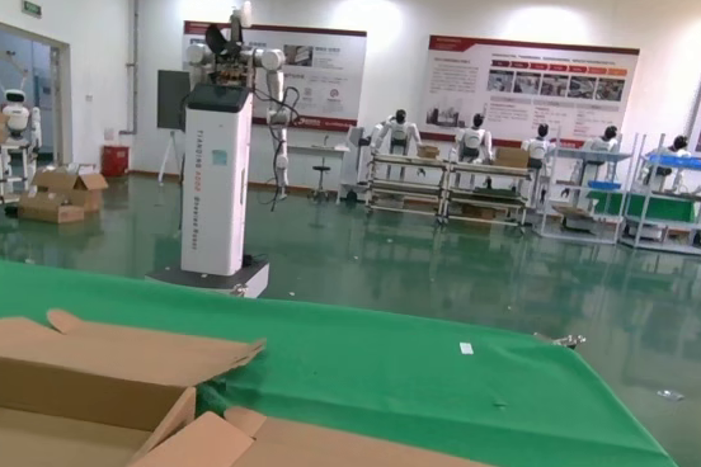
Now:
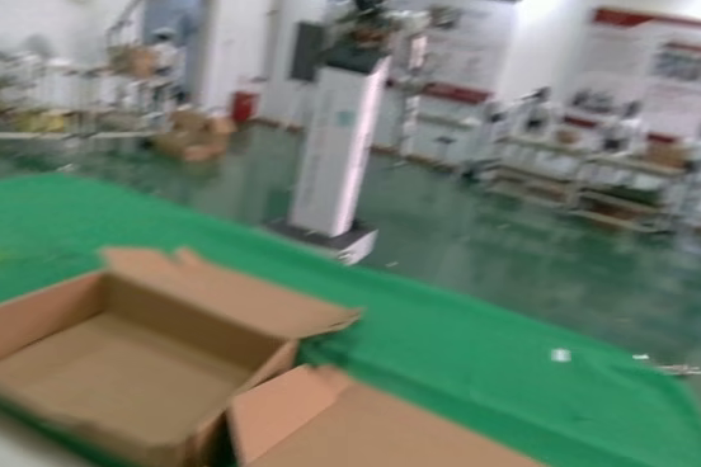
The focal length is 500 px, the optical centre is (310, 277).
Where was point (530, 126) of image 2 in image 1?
[393, 146]
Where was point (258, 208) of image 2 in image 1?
[147, 260]
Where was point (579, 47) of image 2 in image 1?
[423, 71]
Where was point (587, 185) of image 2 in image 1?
[453, 193]
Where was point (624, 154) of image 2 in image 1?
[478, 160]
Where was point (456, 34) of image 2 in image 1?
[312, 70]
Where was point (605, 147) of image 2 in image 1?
[461, 157]
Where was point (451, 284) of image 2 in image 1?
[351, 304]
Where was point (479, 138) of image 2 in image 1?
[350, 163]
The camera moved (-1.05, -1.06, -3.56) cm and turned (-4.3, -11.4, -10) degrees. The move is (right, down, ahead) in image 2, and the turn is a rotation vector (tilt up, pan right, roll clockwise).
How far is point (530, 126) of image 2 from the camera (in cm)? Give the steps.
Same point in image 1: (393, 146)
Lens distortion: small
With the camera's turn undone = (393, 146) rotated by (4.3, 11.4, 10) degrees = (530, 123)
Shift in y = 123 - 126 = -3 px, too small to triangulate
Depth by eye ≈ 606.8 cm
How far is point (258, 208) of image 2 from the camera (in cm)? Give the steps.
Same point in image 1: (147, 260)
Lens distortion: small
With the camera's turn undone = (147, 260) rotated by (4.3, 11.4, 10) degrees = (259, 205)
Shift in y = 205 - 208 = -3 px, too small to triangulate
Depth by eye ≈ 389.8 cm
